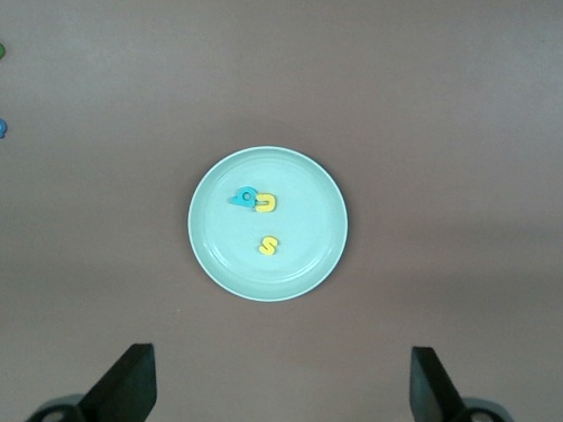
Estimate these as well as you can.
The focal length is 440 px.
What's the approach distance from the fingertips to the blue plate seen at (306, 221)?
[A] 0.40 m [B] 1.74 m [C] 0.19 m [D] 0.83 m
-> A
